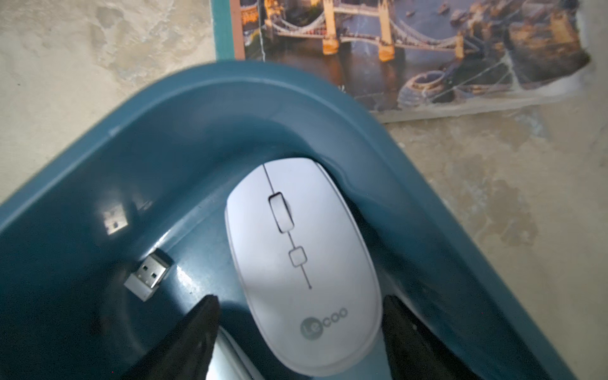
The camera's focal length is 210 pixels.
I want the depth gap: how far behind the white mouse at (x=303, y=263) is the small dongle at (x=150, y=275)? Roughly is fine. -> 3 cm, approximately.
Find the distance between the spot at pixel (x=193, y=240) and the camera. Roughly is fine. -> It's 12 cm away.
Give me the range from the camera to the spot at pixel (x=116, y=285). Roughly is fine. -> Looks like 11 cm.
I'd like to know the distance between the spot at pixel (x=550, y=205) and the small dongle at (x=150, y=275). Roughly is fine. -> roughly 23 cm
